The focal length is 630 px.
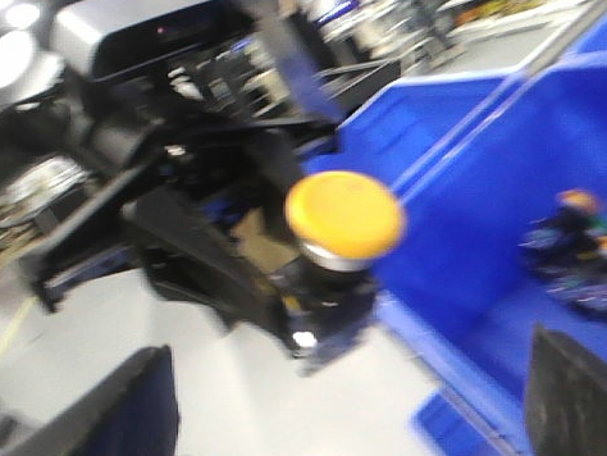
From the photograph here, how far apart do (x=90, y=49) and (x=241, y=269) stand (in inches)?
4.06

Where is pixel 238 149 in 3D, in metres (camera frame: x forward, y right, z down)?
(0.289, -0.029, -0.036)

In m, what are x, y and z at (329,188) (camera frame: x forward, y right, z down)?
(0.210, 0.009, -0.013)

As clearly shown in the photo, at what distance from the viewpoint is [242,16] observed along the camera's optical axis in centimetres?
28.6

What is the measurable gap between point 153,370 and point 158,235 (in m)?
0.144

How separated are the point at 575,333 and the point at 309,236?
44.9 cm

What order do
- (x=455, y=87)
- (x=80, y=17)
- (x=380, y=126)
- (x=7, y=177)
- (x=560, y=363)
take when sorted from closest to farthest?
(x=560, y=363) → (x=80, y=17) → (x=7, y=177) → (x=455, y=87) → (x=380, y=126)

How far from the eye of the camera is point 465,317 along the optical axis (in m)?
0.669

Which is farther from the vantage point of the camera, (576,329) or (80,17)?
(576,329)

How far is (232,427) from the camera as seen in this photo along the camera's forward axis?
7.245 ft

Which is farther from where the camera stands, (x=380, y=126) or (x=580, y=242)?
(x=380, y=126)

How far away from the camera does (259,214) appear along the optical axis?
0.991 feet

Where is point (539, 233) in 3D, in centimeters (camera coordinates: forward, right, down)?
(60.7, 23.1, 0.6)

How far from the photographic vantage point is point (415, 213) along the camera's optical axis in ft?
2.085

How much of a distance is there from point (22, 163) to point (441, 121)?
29.13 inches

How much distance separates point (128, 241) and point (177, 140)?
0.048 metres

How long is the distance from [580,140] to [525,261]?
0.478 feet

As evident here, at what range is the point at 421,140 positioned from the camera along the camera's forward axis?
3.628 ft

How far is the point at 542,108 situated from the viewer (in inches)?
25.53

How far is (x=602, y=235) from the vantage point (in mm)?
592

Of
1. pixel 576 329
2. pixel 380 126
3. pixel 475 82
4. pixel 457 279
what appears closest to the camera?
pixel 576 329

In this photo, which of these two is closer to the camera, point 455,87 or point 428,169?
point 428,169

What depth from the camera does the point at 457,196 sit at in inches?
25.32
